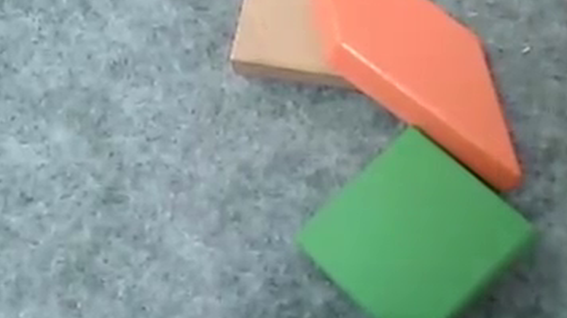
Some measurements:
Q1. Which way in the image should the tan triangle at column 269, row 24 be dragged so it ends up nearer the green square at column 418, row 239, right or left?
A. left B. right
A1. B

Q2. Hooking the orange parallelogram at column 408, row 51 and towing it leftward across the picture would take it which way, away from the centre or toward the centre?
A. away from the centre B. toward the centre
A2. B

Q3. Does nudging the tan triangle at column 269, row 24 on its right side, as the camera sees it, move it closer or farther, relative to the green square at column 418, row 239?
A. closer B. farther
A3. B

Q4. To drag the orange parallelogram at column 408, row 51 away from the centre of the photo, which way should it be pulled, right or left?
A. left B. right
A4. B

